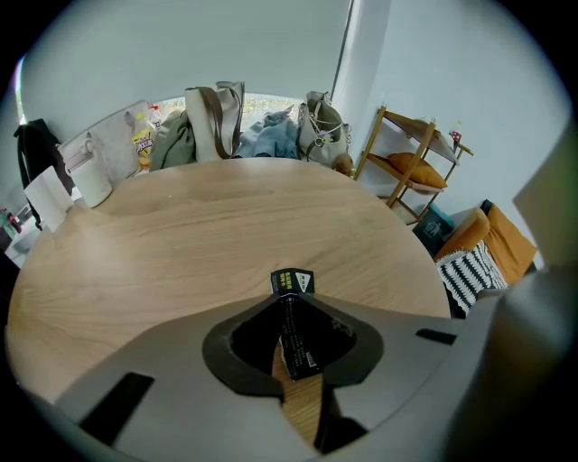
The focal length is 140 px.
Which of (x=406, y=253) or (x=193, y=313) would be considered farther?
(x=406, y=253)

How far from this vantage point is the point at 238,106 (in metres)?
0.376

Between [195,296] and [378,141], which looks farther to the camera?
[378,141]

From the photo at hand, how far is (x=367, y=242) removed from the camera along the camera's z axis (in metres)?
0.169

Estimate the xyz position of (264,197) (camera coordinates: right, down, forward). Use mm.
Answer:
(-36, -49, 202)

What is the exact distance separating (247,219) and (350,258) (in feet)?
0.437

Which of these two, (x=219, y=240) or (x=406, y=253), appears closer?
(x=219, y=240)

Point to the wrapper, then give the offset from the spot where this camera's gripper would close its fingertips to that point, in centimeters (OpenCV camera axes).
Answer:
[293, 281], offset (-0.3, -0.6, 1.0)

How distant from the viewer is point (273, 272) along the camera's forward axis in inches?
4.88

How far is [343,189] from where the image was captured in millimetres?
259

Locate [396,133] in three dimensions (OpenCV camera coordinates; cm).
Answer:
(62.8, -55.8, 56.1)

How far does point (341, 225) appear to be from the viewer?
18.4cm

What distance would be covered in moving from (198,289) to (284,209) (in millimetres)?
140

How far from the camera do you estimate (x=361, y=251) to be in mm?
157

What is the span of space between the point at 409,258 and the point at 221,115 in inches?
20.65

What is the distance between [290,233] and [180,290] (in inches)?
5.03

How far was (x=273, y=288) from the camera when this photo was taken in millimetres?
114

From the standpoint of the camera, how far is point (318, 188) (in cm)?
24.4
